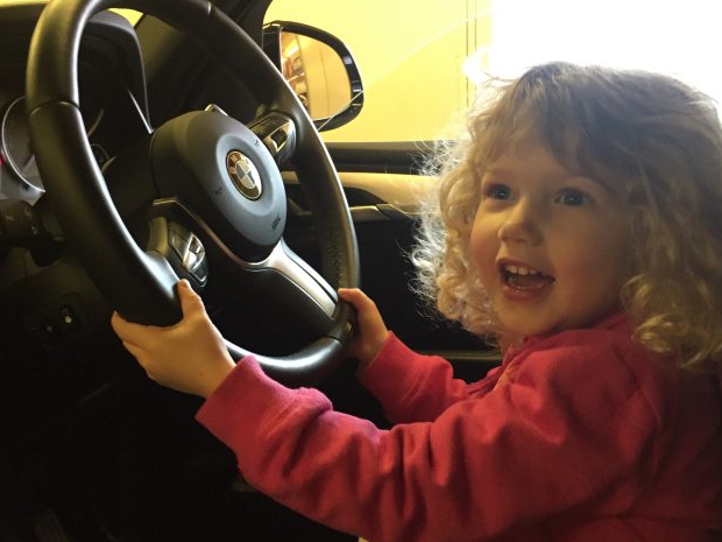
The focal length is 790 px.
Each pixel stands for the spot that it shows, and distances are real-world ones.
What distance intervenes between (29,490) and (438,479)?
619 mm

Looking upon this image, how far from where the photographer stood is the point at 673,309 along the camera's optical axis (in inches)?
26.2

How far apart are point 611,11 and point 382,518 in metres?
2.20

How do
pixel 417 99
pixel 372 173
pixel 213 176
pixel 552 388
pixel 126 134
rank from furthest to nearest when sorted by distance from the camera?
pixel 417 99, pixel 372 173, pixel 126 134, pixel 213 176, pixel 552 388

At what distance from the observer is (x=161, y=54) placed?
1.01 meters

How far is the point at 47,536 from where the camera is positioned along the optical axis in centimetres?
116

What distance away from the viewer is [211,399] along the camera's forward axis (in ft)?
2.17

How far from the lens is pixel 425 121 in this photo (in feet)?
8.37

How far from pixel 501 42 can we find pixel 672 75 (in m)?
1.81

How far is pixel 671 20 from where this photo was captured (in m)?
2.49

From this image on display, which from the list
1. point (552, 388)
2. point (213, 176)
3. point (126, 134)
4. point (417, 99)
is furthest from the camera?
point (417, 99)

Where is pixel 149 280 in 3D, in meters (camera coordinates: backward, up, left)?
(-0.61, -0.01, 0.16)

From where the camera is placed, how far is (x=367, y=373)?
95 cm

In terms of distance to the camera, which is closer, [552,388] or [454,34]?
[552,388]

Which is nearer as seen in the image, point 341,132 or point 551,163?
point 551,163

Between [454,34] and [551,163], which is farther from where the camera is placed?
[454,34]

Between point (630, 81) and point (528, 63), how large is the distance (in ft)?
0.41

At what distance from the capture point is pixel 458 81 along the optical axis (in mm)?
2592

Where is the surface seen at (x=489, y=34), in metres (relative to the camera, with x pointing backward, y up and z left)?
(-2.67, 0.80, -0.44)

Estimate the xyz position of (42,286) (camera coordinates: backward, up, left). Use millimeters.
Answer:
(-793, -15, 324)

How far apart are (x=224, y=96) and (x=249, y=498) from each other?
65 cm

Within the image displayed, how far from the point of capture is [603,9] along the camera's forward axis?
8.06 feet

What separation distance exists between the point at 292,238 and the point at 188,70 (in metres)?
0.38
